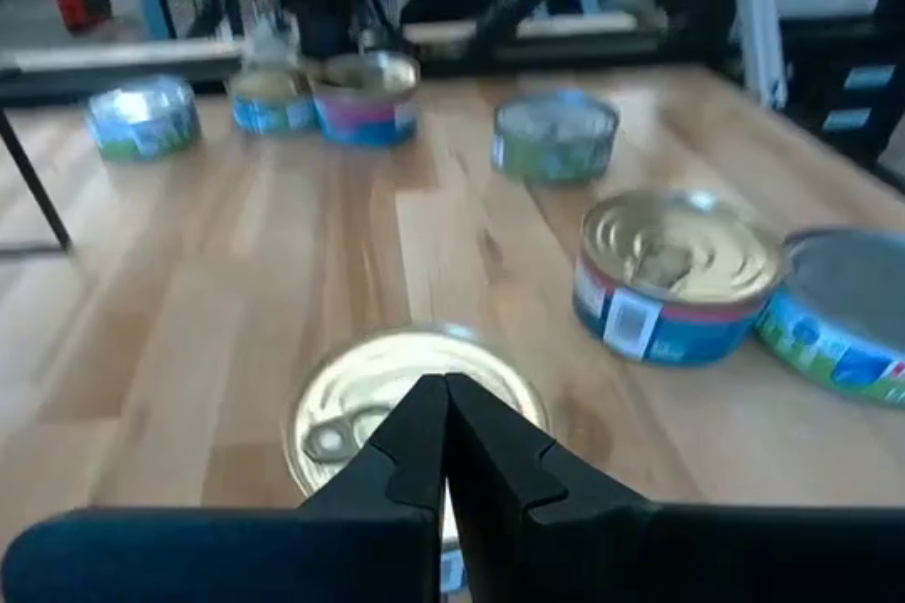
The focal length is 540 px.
What is the depth gap between the gripper fingertips and the green-labelled tuna tin @ (843, 325), along the approach direction only?
A. 0.350 metres
B. 0.155 metres
C. 0.103 metres
D. 0.233 metres
=> C
The gold-lidded tin @ (359, 384): still ahead of the fingertips after they advance 0.2 metres in the direction they face?
A. No
B. Yes
=> A
Is the gripper lined up with the gold-lidded tin @ (359, 384) to within 0.03 metres?
A. No
B. Yes
=> A
Is the green-labelled tuna tin @ (843, 325) sitting left or right of the fingertips?
A. left
B. right
=> B
Could you work out how far sideways the hand has to go to line up with the blue-labelled can @ (681, 260)?
A. left by 0.112 metres
B. right by 0.112 metres
=> B
